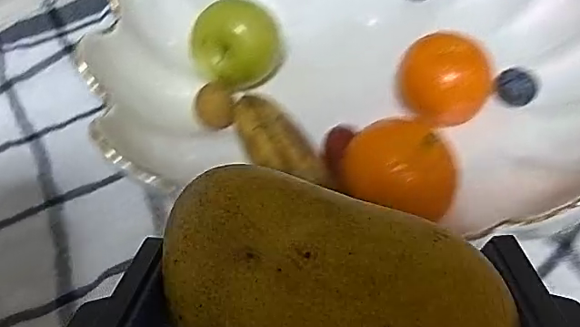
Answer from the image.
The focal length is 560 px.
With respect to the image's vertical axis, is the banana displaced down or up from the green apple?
Down.
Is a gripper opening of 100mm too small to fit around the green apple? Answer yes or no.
No.
